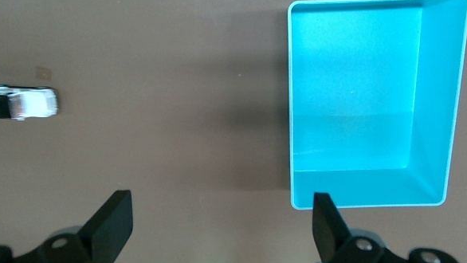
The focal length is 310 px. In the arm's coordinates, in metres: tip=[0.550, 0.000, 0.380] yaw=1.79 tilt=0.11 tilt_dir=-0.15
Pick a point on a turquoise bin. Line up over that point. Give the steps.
Turquoise bin: pixel (375, 63)
Spot straight below the gripper: (246, 74)
Offset right in the image ≈ 0.221 m
Offset up in the image ≈ 0.019 m
Image right, in the arm's axes = (cos(yaw), sin(yaw)) = (cos(1.79), sin(1.79)) = (-0.217, 0.976)
Image up, in the arm's axes = (-sin(yaw), cos(yaw)) = (-0.976, -0.217)
Move = offset right * image right + offset up * image up = 0.221 * (-0.217, 0.976) + 0.019 * (-0.976, -0.217) = (-0.067, 0.212) m
New position = tip + move = (0.550, 0.000) + (-0.067, 0.212) = (0.483, 0.212) m
Length of the move = sqrt((-0.067)^2 + 0.212^2) = 0.222 m
Lined up before the move (within 0.02 m)? 0.222 >= 0.02, so no
